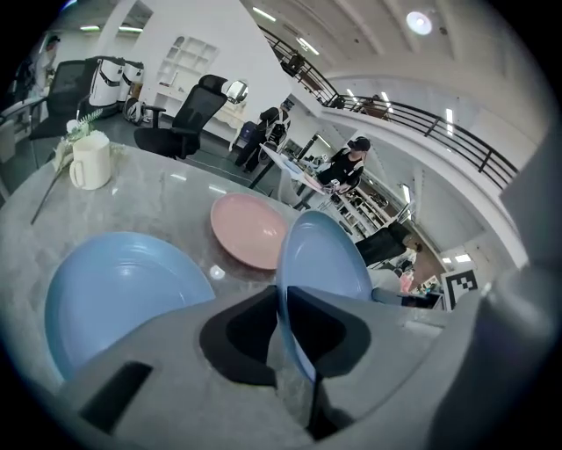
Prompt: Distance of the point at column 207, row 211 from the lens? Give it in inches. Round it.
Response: About 12 in.

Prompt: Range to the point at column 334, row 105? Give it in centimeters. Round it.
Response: About 407 cm from the camera.

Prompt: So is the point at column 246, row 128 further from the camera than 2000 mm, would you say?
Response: Yes.

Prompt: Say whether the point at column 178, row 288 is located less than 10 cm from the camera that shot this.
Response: No.

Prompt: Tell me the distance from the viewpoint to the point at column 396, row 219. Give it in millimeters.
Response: Looks like 1964 mm.

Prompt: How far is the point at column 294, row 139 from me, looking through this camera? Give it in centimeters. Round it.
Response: About 565 cm from the camera.

